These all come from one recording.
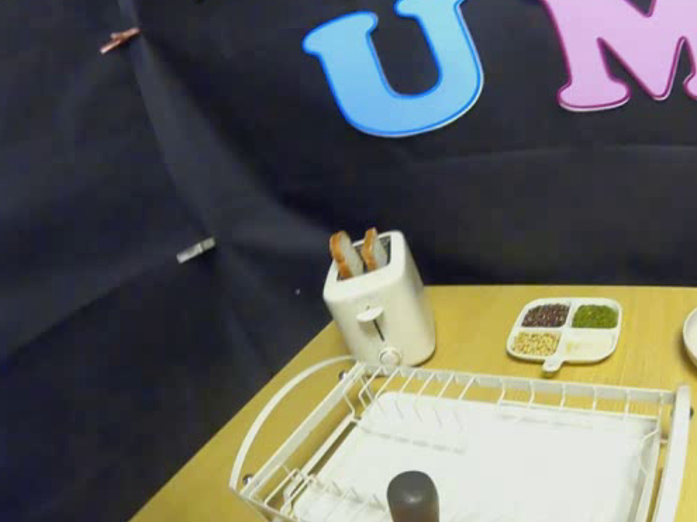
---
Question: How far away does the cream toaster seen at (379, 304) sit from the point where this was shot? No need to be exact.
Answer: 0.59 m

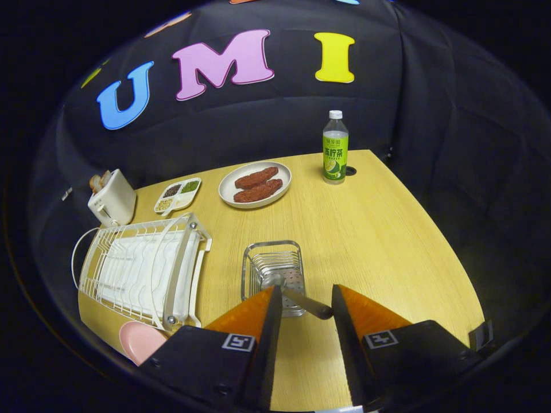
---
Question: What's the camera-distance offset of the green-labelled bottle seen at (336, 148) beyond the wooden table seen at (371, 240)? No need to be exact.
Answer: 0.09 m

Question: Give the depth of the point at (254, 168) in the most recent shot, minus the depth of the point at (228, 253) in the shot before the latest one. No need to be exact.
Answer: -0.43 m

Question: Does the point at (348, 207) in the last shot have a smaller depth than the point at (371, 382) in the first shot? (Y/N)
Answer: Y

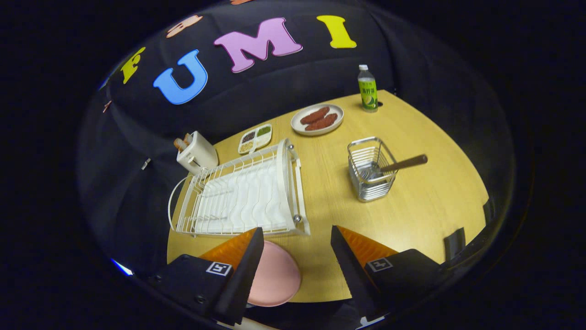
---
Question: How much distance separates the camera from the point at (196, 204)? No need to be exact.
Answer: 0.46 m

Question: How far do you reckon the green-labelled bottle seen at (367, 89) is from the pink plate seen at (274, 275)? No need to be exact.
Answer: 0.64 m

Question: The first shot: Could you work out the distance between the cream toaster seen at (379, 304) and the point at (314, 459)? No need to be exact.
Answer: 0.24 m

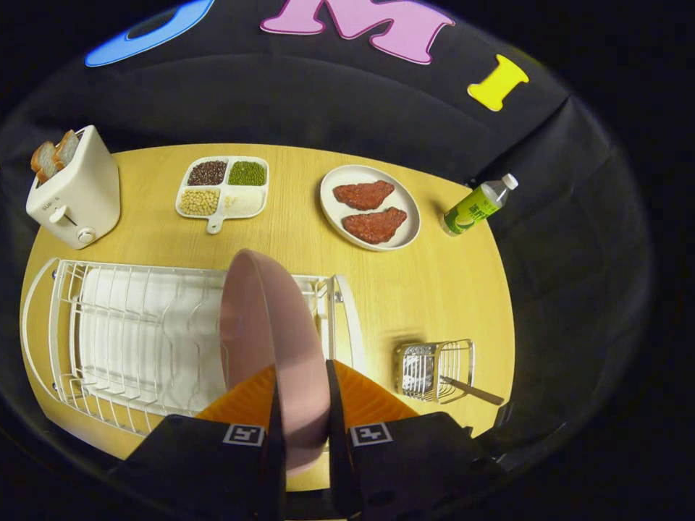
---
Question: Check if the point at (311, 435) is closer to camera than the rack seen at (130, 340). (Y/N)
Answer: Y

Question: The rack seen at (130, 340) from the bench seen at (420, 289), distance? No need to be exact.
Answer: 0.48 m

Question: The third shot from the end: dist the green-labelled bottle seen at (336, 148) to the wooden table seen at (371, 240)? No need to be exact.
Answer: 0.25 m

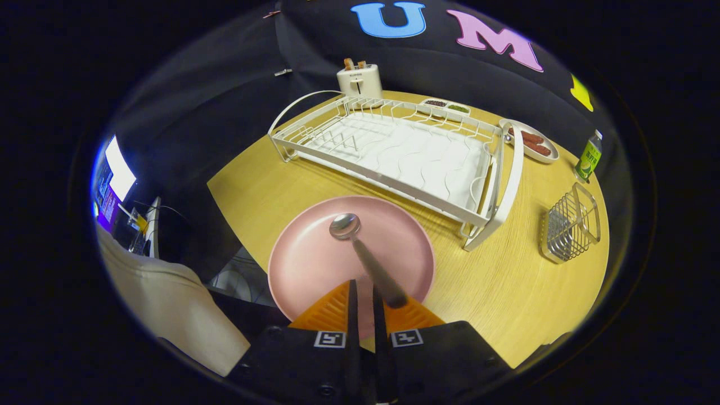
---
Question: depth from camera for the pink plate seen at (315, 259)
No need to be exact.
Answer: 0.22 m

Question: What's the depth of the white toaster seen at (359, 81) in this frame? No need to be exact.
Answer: 0.37 m

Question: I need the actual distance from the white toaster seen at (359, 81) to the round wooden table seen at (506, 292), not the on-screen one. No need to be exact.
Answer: 0.58 m

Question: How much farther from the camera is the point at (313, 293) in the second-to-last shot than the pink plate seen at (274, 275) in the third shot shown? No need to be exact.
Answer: 0.10 m

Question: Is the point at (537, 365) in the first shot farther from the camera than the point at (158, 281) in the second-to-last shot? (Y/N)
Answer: Y

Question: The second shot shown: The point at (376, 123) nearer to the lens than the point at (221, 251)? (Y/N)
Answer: N

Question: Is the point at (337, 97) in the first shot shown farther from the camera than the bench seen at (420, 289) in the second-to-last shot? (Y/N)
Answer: Y

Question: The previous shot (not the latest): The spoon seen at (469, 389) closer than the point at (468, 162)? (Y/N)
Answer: Y

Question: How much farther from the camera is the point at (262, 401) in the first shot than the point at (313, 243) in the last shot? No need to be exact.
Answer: 0.49 m

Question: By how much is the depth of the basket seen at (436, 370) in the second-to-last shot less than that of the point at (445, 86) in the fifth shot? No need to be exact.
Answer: 0.25 m

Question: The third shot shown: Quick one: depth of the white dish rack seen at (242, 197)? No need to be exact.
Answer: 0.40 m

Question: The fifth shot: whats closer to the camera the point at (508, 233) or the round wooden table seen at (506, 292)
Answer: the round wooden table seen at (506, 292)

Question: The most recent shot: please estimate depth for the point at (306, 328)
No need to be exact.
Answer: 0.07 m

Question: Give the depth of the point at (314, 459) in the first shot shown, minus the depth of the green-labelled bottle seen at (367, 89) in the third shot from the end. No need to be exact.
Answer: 0.11 m

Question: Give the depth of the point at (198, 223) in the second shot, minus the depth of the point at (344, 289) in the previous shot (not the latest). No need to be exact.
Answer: 0.11 m

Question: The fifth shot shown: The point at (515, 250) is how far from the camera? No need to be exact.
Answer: 0.18 m

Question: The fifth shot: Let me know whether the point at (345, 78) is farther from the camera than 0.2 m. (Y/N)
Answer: Y

